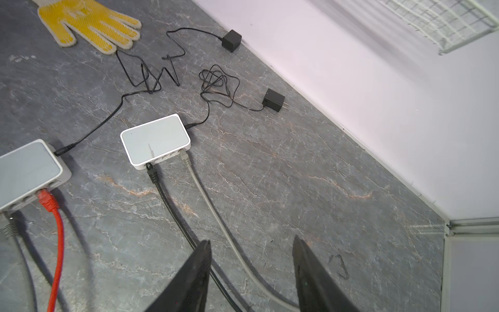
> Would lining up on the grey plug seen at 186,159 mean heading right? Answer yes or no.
no
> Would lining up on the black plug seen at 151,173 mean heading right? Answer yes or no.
no
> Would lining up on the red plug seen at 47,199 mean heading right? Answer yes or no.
no
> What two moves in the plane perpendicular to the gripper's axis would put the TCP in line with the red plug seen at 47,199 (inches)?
The alignment correction needed for the red plug seen at 47,199 in the gripper's own frame is 11.5 in left and 3.4 in down.
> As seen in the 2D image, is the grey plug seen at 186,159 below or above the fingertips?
In the 2D image, the grey plug seen at 186,159 is above the fingertips.
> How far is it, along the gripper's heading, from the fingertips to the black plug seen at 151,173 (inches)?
Roughly 7.7 in.
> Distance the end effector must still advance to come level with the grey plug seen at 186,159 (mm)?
229 mm from the fingertips.
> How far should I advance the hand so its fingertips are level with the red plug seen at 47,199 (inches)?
About 5.4 in along the axis.
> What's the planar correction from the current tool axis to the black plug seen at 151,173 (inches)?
The gripper should go 6.7 in left and 3.3 in down.
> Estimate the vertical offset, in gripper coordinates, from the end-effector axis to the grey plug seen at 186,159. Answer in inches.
The up/down move of the end effector in its own frame that lines it up with the grey plug seen at 186,159 is 3.0 in down.
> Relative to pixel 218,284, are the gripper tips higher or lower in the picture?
The gripper tips are higher in the picture.
